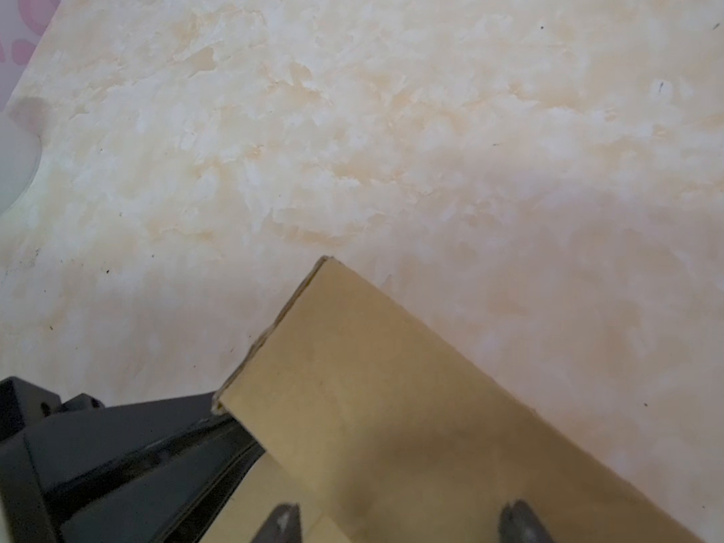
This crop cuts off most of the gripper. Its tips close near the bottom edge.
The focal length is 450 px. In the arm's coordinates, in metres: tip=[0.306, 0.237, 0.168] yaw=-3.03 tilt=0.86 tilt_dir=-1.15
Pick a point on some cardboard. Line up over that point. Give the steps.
Cardboard: pixel (403, 437)
Spot straight below the gripper: (407, 522)
Offset right in the image ~ -0.001 m
Offset up in the image ~ 0.017 m
Image right, in the arm's axes = (cos(yaw), sin(yaw)) = (cos(-3.03), sin(-3.03)) = (-0.994, -0.111)
Image up, in the arm's axes = (-sin(yaw), cos(yaw)) = (0.111, -0.994)
Move = offset right * image right + offset up * image up = -0.001 * (-0.994, -0.111) + 0.017 * (0.111, -0.994) = (0.003, -0.017) m
Target = tip + move = (0.306, 0.237) + (0.003, -0.017) = (0.309, 0.220) m
Length of the move = sqrt(0.003**2 + (-0.017)**2) = 0.017 m
Already lined up (within 0.02 m)? 0.017 < 0.02, so yes
